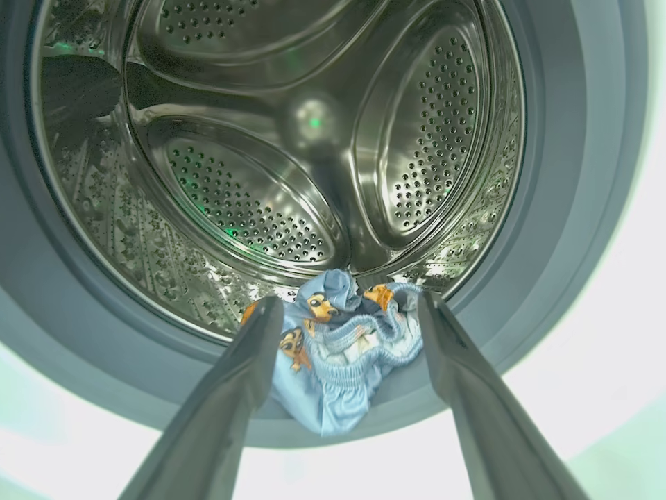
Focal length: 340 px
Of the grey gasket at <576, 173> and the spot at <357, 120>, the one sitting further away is the spot at <357, 120>.
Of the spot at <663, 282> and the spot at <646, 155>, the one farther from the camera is the spot at <663, 282>.
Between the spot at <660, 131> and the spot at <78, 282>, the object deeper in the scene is the spot at <78, 282>.
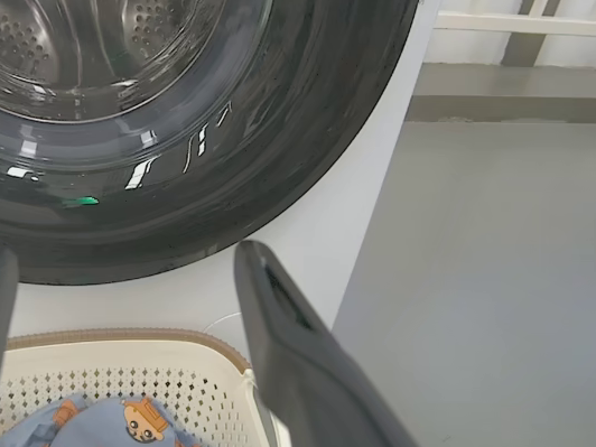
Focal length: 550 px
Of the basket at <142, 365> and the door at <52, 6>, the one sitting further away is the basket.
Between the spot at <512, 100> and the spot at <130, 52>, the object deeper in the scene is the spot at <512, 100>.
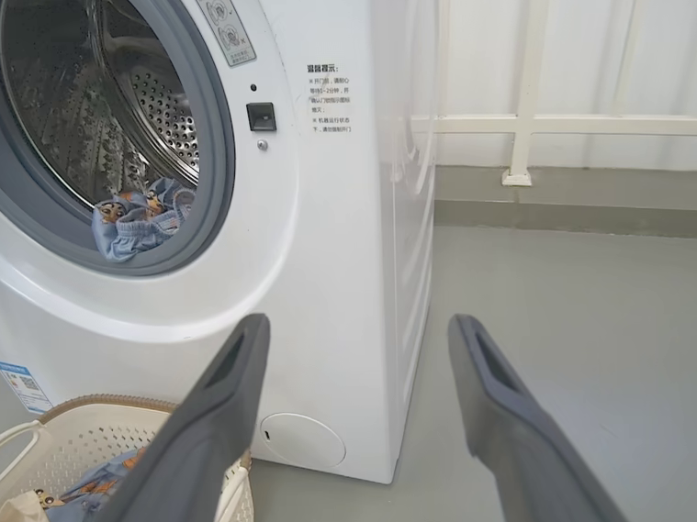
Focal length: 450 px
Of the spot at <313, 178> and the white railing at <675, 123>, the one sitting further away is the white railing at <675, 123>.
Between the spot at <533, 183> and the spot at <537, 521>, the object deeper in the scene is the spot at <533, 183>.
